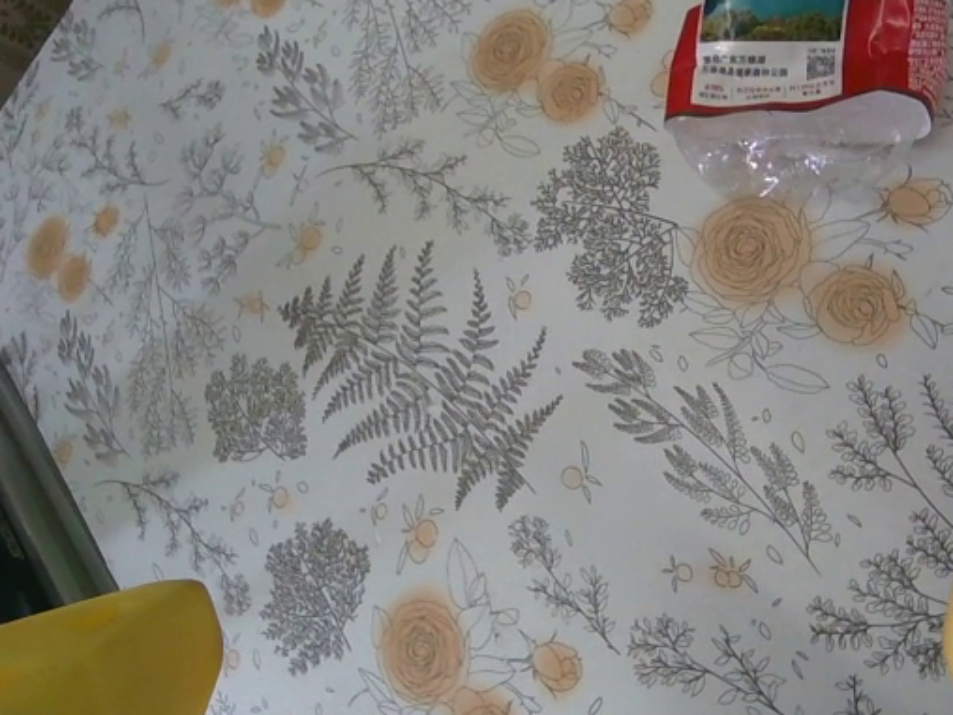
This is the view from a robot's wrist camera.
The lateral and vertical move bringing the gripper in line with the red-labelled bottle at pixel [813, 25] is 3.0 inches to the right and 2.5 inches up.
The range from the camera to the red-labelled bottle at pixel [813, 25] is 9.1 inches.
